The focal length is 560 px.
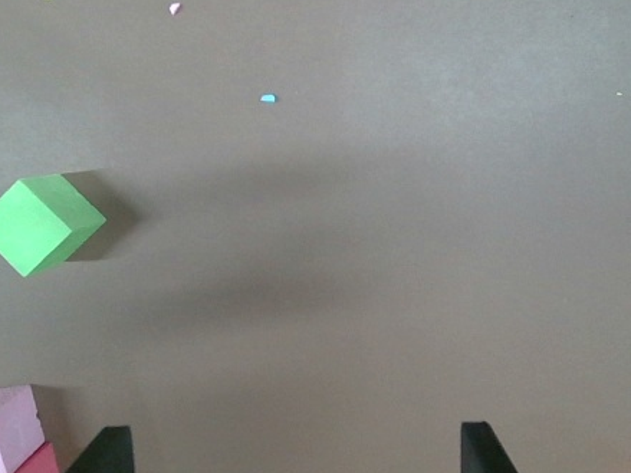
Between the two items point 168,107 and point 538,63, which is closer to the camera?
point 538,63

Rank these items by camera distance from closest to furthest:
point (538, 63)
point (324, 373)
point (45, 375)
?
1. point (538, 63)
2. point (324, 373)
3. point (45, 375)

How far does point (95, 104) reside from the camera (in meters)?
0.49

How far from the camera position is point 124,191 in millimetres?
503

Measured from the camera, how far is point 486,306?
486 millimetres

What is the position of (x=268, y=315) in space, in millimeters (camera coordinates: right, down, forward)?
(-43, 72, 510)

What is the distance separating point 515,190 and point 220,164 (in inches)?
9.99

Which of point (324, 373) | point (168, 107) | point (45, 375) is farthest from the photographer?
point (45, 375)

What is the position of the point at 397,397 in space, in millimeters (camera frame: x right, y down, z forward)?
(76, 148, 512)

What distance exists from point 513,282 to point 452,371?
0.10 metres

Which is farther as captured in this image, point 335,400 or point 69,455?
point 69,455

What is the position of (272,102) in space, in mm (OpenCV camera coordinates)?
(-36, -113, 472)

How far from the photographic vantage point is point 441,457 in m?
0.52

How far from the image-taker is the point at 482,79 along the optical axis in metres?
0.45

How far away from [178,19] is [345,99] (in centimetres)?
15.6

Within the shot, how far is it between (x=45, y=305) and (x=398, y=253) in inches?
13.20

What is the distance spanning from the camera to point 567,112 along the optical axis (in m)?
0.45

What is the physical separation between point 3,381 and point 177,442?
182mm

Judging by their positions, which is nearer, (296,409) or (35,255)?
(35,255)

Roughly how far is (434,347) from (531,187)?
0.16 metres

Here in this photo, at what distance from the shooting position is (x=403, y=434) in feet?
1.70

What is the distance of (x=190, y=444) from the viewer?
1.791 feet

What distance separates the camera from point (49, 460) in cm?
55.5
